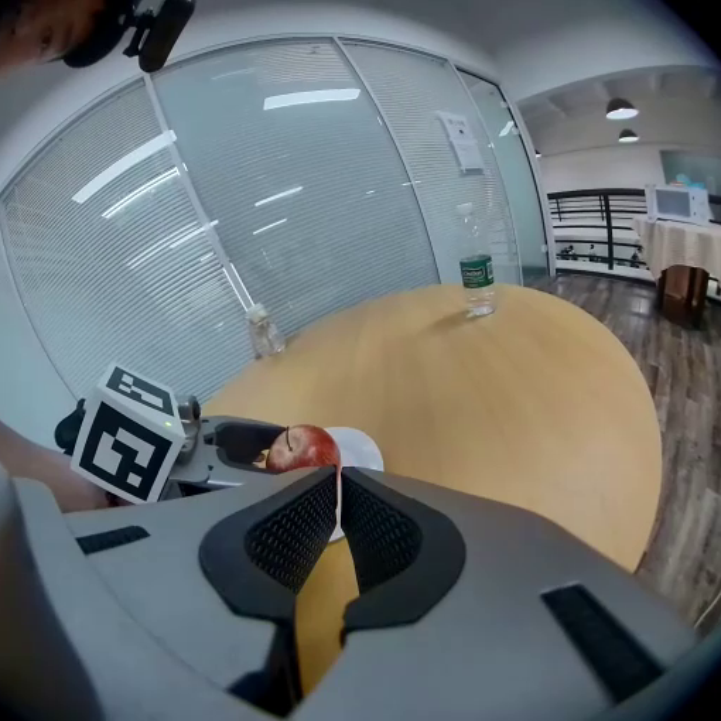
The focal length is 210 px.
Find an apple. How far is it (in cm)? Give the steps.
Position in the image: (304, 446)
Opposite edges: (269, 449), (335, 444)
Size in the image = √((335 - 269)² + (449 - 444)²) = 66 px
Actual size ≈ 6.6 cm
Distance from the camera = focal length · actual size / size in the image = 210 · 6.6 / 66 = 21.0 cm
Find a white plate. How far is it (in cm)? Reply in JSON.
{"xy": [358, 448], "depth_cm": 24.8}
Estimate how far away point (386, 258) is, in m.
1.059
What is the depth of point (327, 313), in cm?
103.5
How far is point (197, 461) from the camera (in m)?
0.139
